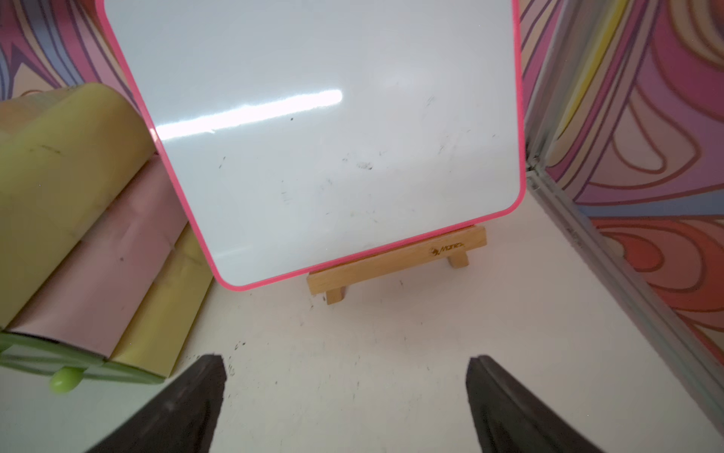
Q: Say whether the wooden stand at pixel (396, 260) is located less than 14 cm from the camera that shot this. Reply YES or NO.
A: NO
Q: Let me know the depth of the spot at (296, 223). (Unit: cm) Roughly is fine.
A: 27 cm
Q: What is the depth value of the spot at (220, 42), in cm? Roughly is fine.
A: 22 cm
